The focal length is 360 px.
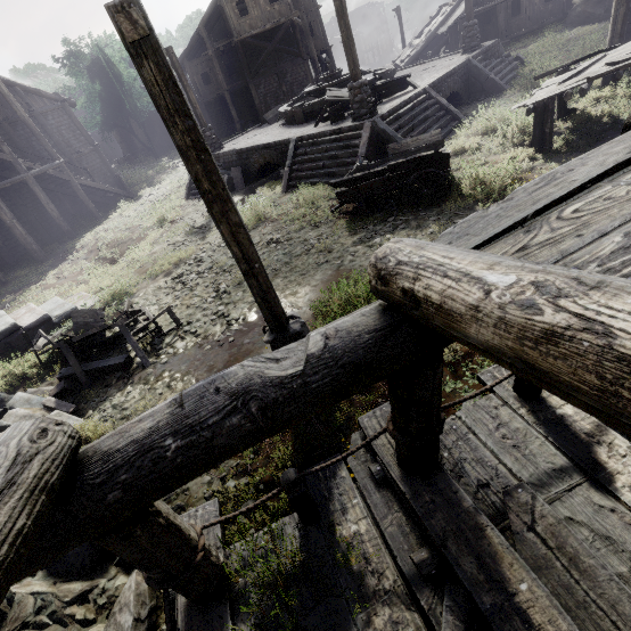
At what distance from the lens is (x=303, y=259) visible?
31.0 ft

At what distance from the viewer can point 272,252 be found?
10.5 meters

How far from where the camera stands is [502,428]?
3881mm

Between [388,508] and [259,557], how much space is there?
1.40 meters

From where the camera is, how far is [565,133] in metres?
10.3

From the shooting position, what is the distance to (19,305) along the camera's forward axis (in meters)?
15.1

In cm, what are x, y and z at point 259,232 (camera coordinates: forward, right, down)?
(1212, -187, -272)

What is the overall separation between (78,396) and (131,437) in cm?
653

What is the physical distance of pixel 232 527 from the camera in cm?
411

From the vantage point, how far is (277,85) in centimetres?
3172

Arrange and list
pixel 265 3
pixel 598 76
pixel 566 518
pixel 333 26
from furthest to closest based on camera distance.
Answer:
pixel 333 26 → pixel 265 3 → pixel 598 76 → pixel 566 518

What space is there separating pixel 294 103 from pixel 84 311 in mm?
16696

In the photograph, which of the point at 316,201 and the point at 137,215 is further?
the point at 137,215

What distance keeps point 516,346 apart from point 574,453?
10.1ft

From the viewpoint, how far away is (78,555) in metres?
4.06

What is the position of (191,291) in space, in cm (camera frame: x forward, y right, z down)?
(1013, -343, -67)

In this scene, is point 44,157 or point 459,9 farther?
point 459,9

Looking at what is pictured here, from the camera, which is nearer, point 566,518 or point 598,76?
point 566,518

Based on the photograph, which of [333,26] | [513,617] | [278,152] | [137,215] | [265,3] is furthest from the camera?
[333,26]

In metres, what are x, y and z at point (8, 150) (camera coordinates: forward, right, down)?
(19.14, -15.97, -8.53)

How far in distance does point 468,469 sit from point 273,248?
8.27m

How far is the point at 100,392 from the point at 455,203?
9.16 meters

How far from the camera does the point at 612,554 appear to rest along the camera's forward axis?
280 cm
